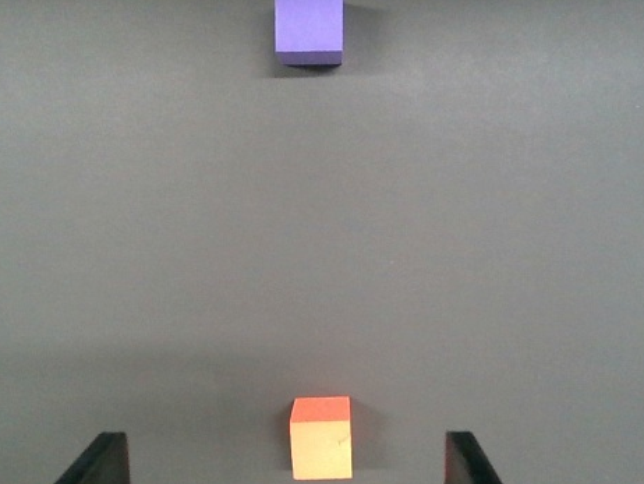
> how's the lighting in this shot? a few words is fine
dim, with soft shadows
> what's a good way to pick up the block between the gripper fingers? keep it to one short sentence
close the fingers gently on its two opposite sides, then lift it straight up.
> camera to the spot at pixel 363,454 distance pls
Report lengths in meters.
0.596 m
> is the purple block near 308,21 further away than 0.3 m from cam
yes
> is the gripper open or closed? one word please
open
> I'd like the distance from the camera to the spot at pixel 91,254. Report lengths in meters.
0.583 m
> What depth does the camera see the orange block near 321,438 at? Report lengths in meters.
0.544 m
